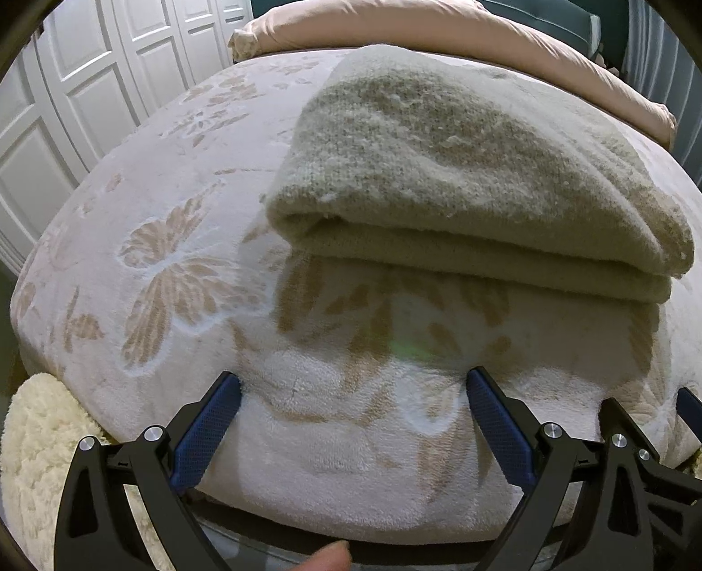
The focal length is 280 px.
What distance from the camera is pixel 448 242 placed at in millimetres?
103

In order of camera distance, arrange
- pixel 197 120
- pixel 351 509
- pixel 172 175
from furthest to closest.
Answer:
pixel 197 120, pixel 172 175, pixel 351 509

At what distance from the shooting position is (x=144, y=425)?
89mm

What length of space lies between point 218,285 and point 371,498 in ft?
0.375

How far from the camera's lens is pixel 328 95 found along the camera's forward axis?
0.322ft

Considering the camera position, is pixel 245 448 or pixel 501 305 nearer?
pixel 245 448

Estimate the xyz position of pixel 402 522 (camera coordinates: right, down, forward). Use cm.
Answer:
(1.9, 8.5, 7.1)

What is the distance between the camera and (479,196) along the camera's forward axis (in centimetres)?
8.6

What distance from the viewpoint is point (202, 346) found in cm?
10.8

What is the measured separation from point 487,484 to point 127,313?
0.632 feet

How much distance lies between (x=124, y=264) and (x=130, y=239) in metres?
0.023

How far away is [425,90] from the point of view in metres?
0.089

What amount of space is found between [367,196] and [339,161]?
0.017m

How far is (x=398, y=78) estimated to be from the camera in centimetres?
9.1

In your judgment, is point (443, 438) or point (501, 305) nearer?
point (443, 438)

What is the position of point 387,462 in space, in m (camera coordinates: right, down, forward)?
(0.013, 0.063, 0.084)

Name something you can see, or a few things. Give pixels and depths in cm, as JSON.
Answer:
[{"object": "butterfly-patterned blanket", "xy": [141, 283], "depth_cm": 12.8}]

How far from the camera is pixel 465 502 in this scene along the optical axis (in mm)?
72
